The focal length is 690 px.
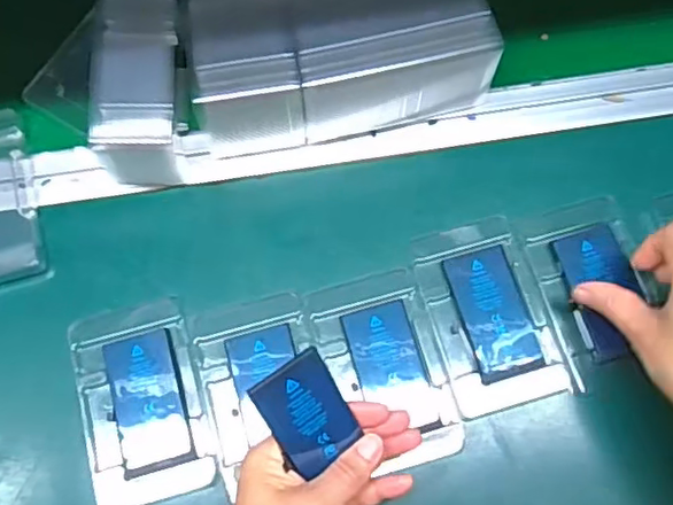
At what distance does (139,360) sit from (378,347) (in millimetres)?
159

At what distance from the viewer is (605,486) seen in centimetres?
44.0

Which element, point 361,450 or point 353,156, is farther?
point 353,156

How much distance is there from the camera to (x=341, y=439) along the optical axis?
389mm

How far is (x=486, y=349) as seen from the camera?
18.03 inches

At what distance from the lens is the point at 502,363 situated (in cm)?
45.5

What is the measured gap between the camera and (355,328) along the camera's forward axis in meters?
0.464

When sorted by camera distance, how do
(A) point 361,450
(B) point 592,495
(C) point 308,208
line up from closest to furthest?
(A) point 361,450 → (B) point 592,495 → (C) point 308,208

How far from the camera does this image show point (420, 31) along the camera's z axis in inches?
17.92

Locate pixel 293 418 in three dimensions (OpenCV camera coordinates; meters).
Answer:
(-0.023, 0.091, 0.374)

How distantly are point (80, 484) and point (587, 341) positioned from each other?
1.137 ft

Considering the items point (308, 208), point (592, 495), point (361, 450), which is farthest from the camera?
point (308, 208)

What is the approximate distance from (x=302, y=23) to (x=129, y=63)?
11.6cm

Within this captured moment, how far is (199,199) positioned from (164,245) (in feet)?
0.138

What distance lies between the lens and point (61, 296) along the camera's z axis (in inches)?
18.74

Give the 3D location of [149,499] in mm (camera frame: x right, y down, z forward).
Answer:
(-118, 157, 434)

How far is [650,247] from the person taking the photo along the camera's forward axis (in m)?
0.424

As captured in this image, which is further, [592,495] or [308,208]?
[308,208]

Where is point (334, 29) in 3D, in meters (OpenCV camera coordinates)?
(-0.001, -0.148, 0.453)

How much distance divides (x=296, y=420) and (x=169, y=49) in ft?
0.826

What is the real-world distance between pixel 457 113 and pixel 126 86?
240 mm

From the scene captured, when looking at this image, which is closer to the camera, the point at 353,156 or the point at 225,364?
the point at 225,364

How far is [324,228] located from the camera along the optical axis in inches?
19.28
